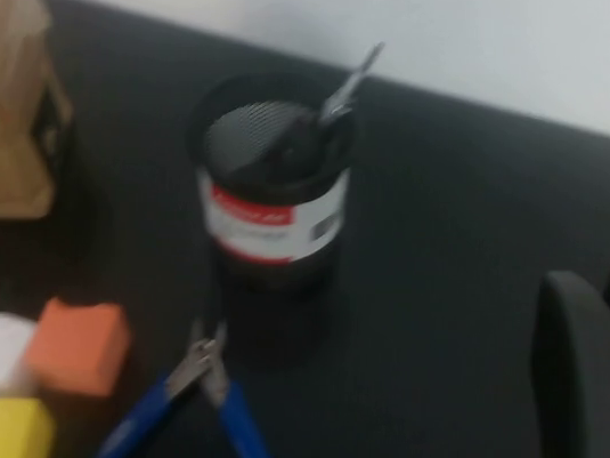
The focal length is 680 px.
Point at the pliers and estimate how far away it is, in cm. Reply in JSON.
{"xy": [203, 366], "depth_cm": 36.5}
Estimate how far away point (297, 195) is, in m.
0.342
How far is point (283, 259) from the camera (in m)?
0.384
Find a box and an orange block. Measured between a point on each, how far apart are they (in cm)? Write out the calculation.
Box: pixel (10, 13), depth ≈ 36.8 cm
Orange block: pixel (79, 346), depth ≈ 33.8 cm
Difference across the image ≈ 17.7 cm
Depth difference = 36.8 - 33.8 = 3.0 cm
Distance = √(difference across the image² + depth difference²) = √(17.7² + 3.0²) = 18.0 cm
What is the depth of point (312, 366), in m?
0.377
